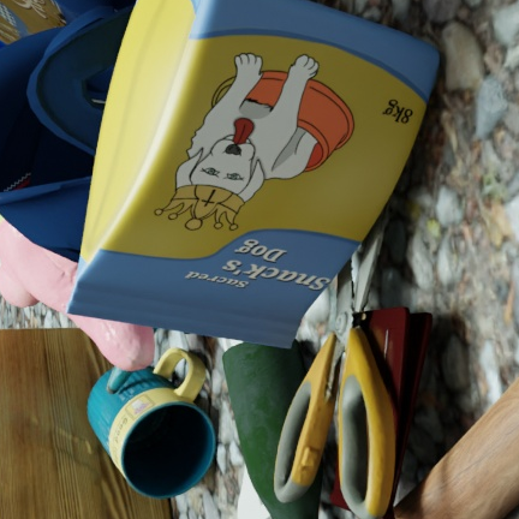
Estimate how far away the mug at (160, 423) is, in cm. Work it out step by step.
Edge pixels: (169, 348), (168, 498)
True size ≈ 12.7 cm
Apparent size = sqrt((169 - 168)^2 + (498 - 348)^2) = 150 px
Focal length ≈ 1100 px
Distance from the camera = focal length * true size / apparent size = 1100 * 12.7 / 150 = 93.1 cm
